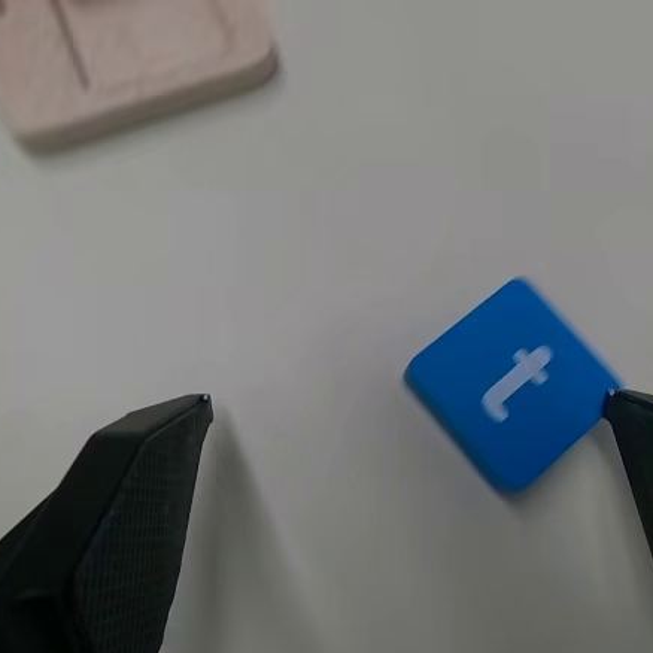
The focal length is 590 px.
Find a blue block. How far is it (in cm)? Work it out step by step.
Location: (510, 380)
Edges: (456, 326), (568, 447)
Apparent span = sqrt((568 - 456)^2 + (447 - 326)^2) = 165 px
Physical span ≈ 2.9 cm
Distance = focal length * physical span / apparent span = 590 * 2.9 / 165 = 10.4 cm
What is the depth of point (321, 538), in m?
0.104
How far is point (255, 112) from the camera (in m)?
0.129
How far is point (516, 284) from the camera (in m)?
0.110
